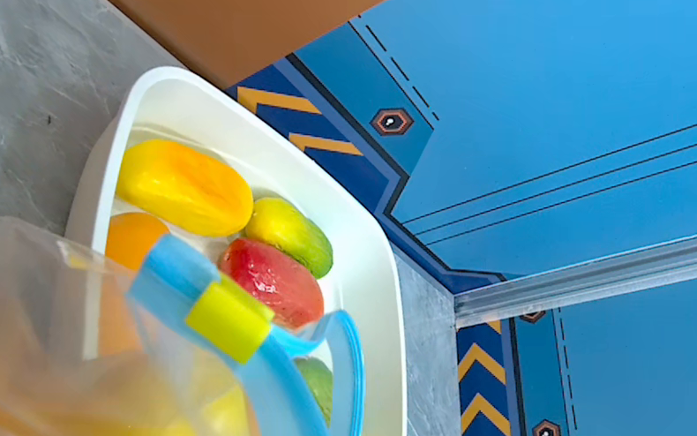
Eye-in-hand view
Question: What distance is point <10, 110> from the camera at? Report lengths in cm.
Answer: 40.5 cm

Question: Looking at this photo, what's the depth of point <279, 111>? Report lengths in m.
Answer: 0.656 m

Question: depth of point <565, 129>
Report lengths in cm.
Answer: 67.2 cm

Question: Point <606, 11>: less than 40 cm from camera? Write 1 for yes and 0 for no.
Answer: 0

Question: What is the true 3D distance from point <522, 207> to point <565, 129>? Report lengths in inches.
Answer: 6.0 in

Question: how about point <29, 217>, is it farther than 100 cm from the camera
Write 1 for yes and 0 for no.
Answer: 0

